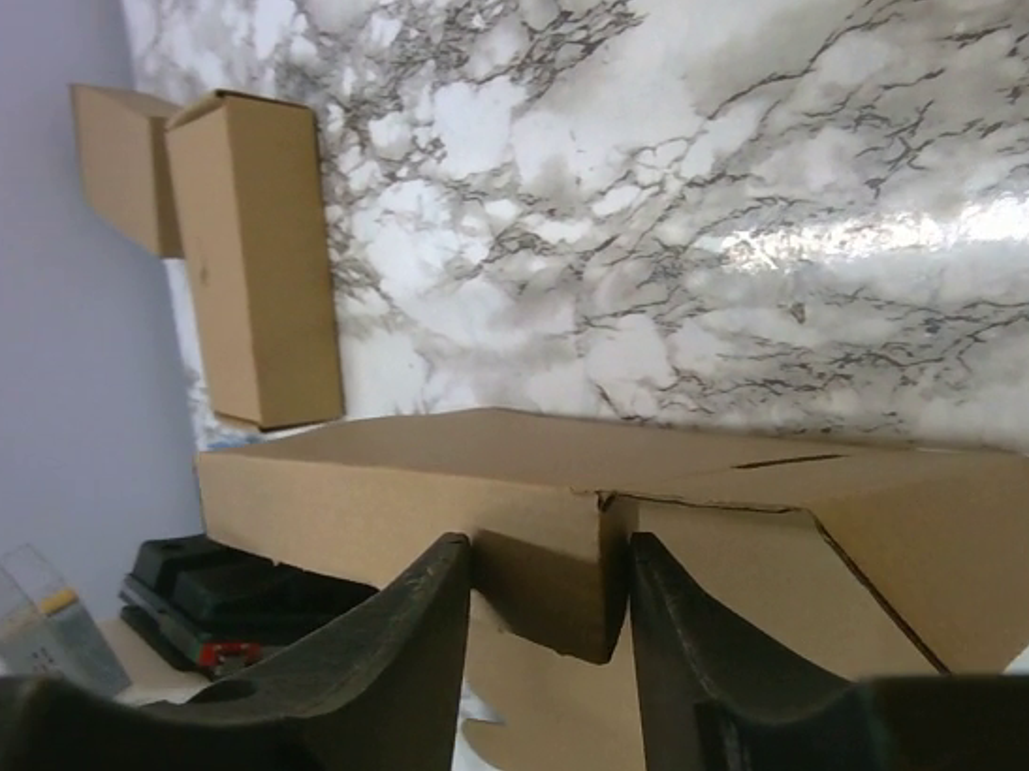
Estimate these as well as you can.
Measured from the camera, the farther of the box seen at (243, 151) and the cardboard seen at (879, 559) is the box.
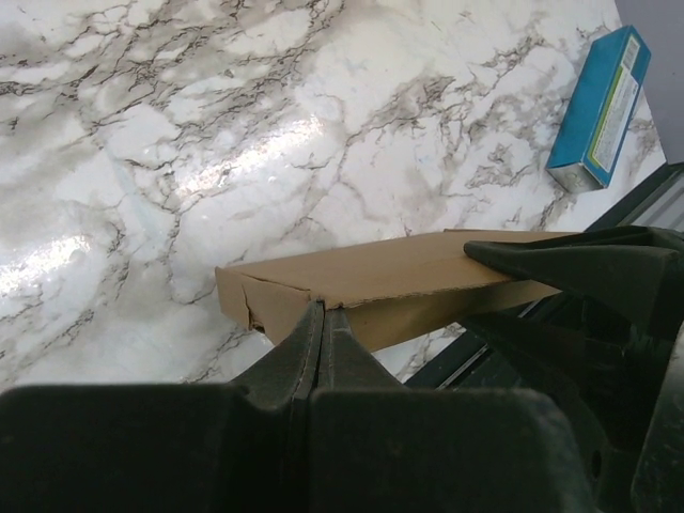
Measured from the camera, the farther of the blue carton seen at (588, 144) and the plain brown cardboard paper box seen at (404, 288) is the blue carton.
